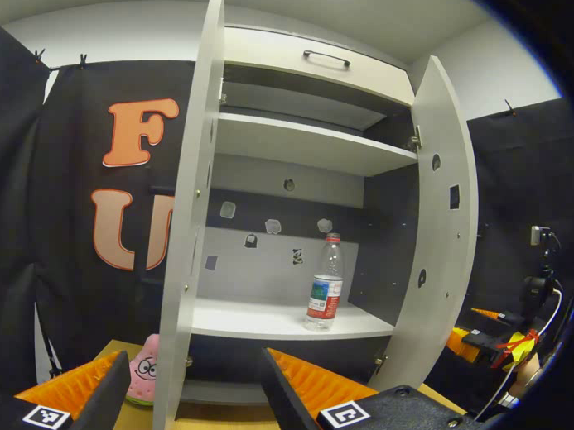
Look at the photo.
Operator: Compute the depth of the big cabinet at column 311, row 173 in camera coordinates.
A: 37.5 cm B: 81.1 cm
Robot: B
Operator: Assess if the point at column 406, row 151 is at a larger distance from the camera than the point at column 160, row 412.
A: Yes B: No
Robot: A
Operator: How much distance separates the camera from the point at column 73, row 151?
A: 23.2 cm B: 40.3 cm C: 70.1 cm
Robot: C
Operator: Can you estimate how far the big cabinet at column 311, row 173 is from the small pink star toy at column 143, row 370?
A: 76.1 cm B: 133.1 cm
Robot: A
